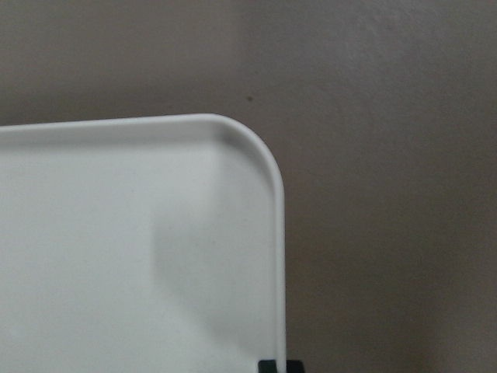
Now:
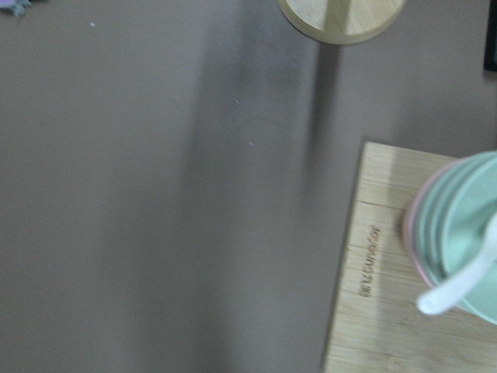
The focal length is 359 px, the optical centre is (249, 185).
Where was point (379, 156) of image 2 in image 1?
out of view
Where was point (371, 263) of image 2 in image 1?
out of view
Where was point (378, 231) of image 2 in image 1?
out of view
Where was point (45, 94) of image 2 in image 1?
[252, 44]
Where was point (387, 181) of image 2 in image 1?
out of view
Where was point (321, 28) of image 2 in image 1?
out of view
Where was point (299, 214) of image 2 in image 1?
out of view
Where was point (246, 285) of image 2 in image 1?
out of view
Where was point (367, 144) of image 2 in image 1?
out of view
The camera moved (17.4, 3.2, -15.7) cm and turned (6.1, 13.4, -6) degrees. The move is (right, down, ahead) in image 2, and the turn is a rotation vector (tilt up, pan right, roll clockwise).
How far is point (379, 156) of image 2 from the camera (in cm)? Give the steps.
Same point in image 1: out of view, so can't triangulate
Estimated depth ≈ 36.5 cm
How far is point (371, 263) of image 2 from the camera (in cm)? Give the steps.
Same point in image 1: out of view, so can't triangulate
Estimated depth ≈ 35.5 cm
